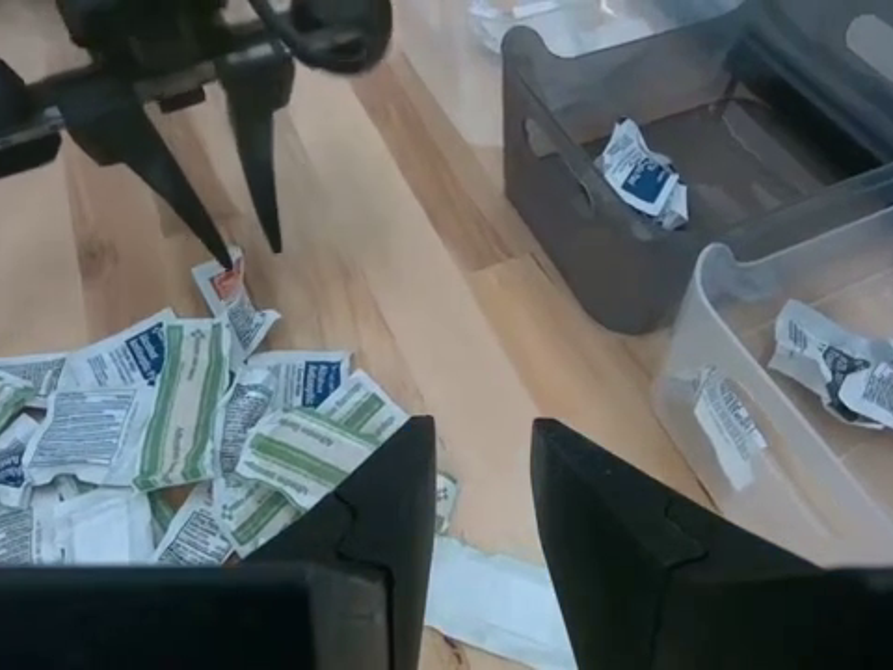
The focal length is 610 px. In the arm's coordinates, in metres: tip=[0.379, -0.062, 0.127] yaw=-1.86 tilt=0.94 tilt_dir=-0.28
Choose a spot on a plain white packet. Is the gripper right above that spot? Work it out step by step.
Plain white packet: at (480, 600)
Spot straight below the gripper: (459, 589)
Offset right in the image: about 0.007 m
Offset up in the image: about -0.003 m
Image right, in the arm's axes = (cos(yaw), sin(yaw)) = (cos(-1.86), sin(-1.86)) = (-0.285, -0.958)
Image up, in the arm's axes = (-sin(yaw), cos(yaw)) = (0.958, -0.285)
Move = offset right * image right + offset up * image up = 0.007 * (-0.285, -0.958) + (-0.003) * (0.958, -0.285) = (-0.005, -0.006) m
Goal = tip + move = (0.379, -0.062) + (-0.005, -0.006) = (0.374, -0.068) m
Length of the move = sqrt((-0.005)^2 + (-0.006)^2) = 0.008 m
Lined up (within 0.02 m)? 0.008 < 0.02, so yes
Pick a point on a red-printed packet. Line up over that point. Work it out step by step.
Red-printed packet: at (229, 289)
Spot straight below the gripper: (459, 589)
Offset right in the image: about -0.109 m
Offset up in the image: about 0.136 m
Image right, in the arm's axes = (cos(yaw), sin(yaw)) = (cos(-1.86), sin(-1.86)) = (-0.285, -0.958)
Image up, in the arm's axes = (-sin(yaw), cos(yaw)) = (0.958, -0.285)
Move = offset right * image right + offset up * image up = -0.109 * (-0.285, -0.958) + 0.136 * (0.958, -0.285) = (0.161, 0.066) m
Goal = tip + move = (0.379, -0.062) + (0.161, 0.066) = (0.540, 0.004) m
Length of the move = sqrt(0.161^2 + 0.066^2) = 0.174 m
Lined up before moving (within 0.02 m)? 0.174 >= 0.02, so no
